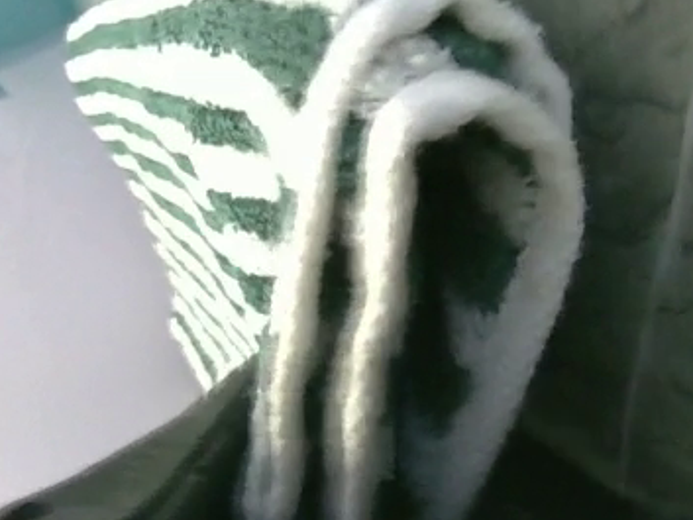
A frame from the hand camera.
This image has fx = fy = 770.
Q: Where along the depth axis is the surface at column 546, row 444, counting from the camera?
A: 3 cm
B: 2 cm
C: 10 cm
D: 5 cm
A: C: 10 cm
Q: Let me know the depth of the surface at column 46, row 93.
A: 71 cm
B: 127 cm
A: A: 71 cm
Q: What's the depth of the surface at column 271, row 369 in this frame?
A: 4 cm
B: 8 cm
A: B: 8 cm
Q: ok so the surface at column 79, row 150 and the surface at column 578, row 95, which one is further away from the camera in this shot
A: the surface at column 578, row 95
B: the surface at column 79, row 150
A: B: the surface at column 79, row 150
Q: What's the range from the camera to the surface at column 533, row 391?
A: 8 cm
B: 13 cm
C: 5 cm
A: B: 13 cm
